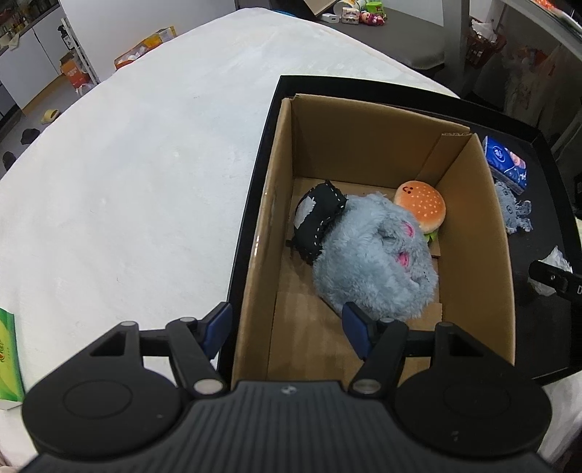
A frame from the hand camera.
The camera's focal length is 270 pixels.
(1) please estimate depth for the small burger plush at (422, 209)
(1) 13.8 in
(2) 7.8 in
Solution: 2
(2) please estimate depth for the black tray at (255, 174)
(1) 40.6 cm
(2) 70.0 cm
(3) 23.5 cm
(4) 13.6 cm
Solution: 3
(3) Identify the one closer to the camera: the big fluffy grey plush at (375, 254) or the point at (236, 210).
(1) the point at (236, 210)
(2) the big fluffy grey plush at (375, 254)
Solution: 2
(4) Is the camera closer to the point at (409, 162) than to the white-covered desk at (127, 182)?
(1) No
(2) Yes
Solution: 2
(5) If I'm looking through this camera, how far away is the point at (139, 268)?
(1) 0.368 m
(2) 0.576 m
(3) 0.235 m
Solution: 3
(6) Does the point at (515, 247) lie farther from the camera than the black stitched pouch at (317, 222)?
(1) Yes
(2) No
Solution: 1
